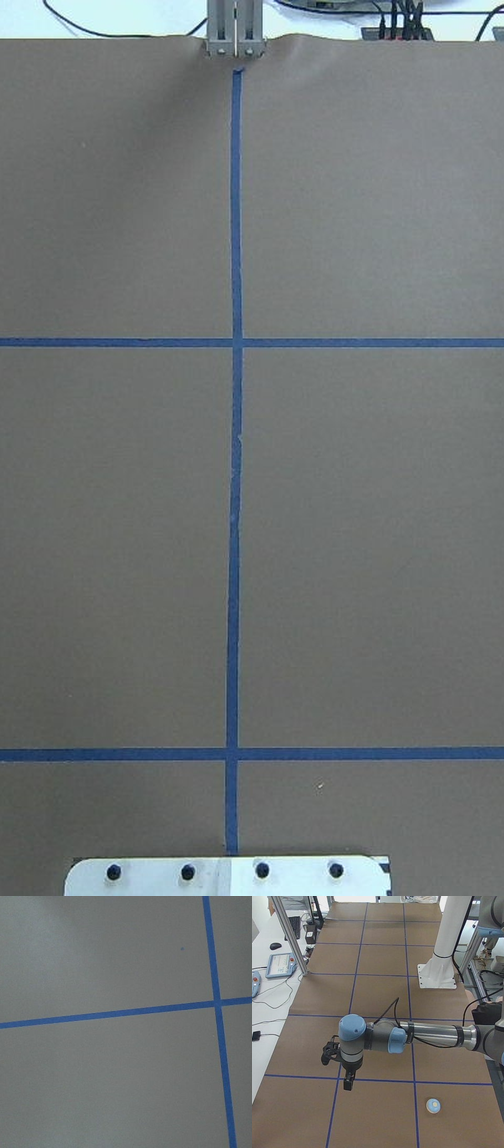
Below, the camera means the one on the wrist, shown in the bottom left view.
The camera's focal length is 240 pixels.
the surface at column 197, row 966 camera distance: 0.37 m
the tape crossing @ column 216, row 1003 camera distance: 0.36 m
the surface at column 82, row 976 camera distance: 0.41 m
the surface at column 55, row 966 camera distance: 0.42 m
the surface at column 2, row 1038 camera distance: 0.43 m
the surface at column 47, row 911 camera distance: 0.43 m
